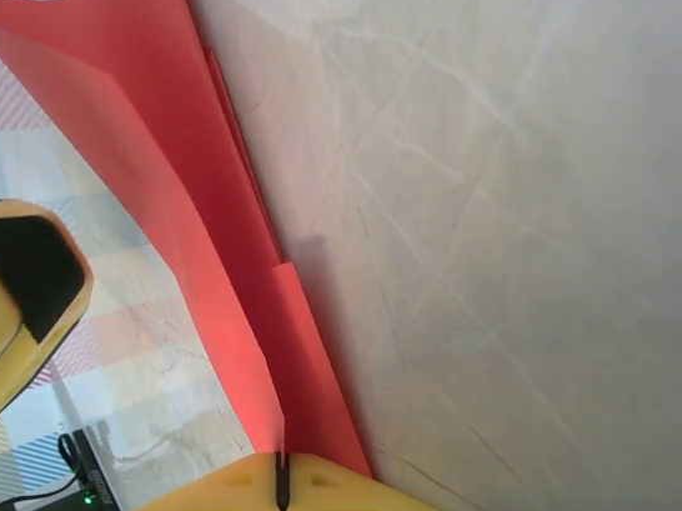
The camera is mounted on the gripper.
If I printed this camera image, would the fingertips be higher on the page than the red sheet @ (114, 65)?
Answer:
no
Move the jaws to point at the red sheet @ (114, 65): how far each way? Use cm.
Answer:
left: 3.2, then up: 7.1
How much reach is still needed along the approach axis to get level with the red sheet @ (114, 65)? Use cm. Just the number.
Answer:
3.2
